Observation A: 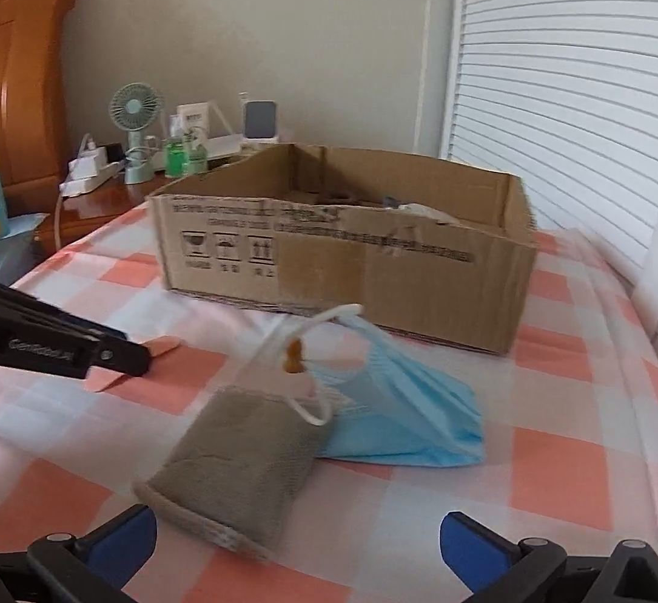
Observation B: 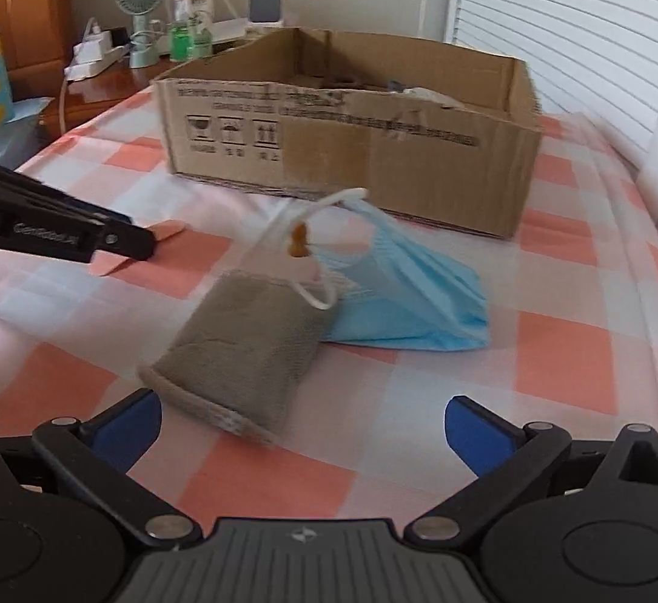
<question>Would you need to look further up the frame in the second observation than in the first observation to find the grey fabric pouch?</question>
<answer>Yes.</answer>
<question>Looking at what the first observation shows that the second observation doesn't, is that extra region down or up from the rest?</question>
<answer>Up.</answer>
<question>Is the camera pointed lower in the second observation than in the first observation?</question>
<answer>Yes.</answer>
